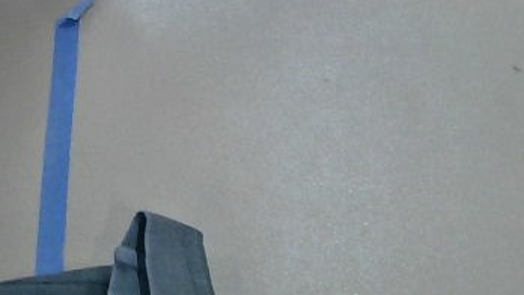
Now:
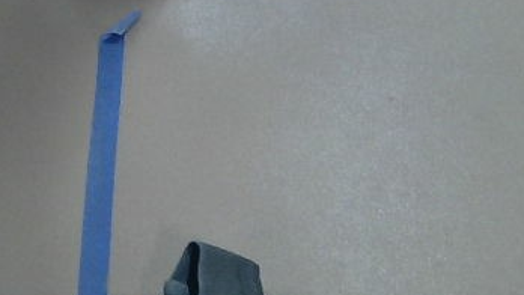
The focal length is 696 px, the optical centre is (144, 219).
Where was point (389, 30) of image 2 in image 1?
[325, 17]
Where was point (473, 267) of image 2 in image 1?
[396, 233]
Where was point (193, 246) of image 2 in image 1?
[141, 215]
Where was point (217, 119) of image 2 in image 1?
[166, 99]
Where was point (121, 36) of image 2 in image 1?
[76, 21]
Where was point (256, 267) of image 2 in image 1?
[200, 234]
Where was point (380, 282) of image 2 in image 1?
[313, 248]
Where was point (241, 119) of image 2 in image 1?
[188, 99]
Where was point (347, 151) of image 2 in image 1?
[285, 129]
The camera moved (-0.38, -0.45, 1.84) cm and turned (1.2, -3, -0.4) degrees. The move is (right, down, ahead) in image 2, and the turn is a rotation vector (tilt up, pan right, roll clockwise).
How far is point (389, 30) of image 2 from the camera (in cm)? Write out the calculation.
Match in image 1: (325, 17)
Lens distortion: small
Without the rotation = (325, 17) rotated by (-1.2, 3, 0.4) degrees = (365, 31)
Parallax in x = 365 - 389 = -24 px
Pixels from centre = 365 - 144 = 221 px
Depth = (focal length * move right - pixels from centre * move ahead) / parallax = (696 * (-0.38) - 221 * 1.84) / (-24) = (-264.48 - 406.64) / (-24) = -671.12 / (-24) = 28.0 cm
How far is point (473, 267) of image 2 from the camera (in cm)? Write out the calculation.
Match in image 1: (396, 233)
Lens distortion: small
Without the rotation = (396, 233) rotated by (-1.2, 3, 0.4) degrees = (438, 250)
Parallax in x = 438 - 473 = -35 px
Pixels from centre = 438 - 144 = 294 px
Depth = (focal length * move right - pixels from centre * move ahead) / parallax = (696 * (-0.38) - 294 * 1.84) / (-35) = (-264.48 - 540.96) / (-35) = -805.44 / (-35) = 23.0 cm
